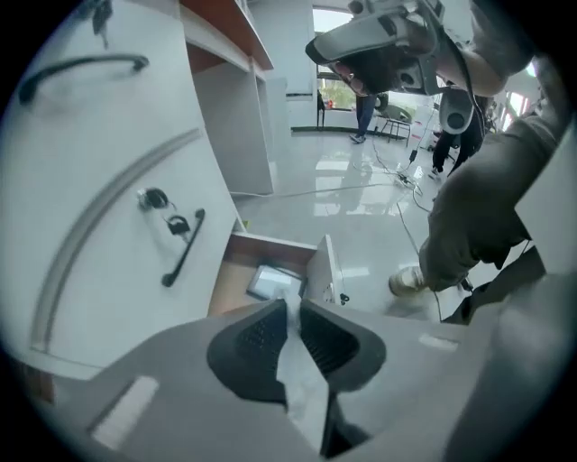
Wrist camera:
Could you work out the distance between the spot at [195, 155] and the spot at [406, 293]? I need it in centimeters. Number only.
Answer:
67.1
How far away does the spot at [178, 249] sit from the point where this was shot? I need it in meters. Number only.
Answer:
0.131
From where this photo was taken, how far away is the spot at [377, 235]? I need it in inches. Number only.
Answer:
22.7
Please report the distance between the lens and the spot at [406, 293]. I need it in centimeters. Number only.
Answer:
37.3
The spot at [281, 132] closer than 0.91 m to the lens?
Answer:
No
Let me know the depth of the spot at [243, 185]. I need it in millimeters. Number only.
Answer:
776
